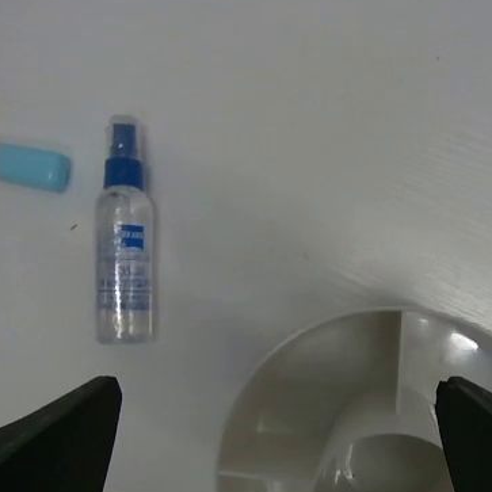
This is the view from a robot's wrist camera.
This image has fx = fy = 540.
How far left or right of the fingertips is the bottle seen at 124,208, in meters? About 0.090 metres left, I think.
Would the gripper still be short of the bottle seen at 124,208 after advancing 0.3 metres in the direction it points? nope
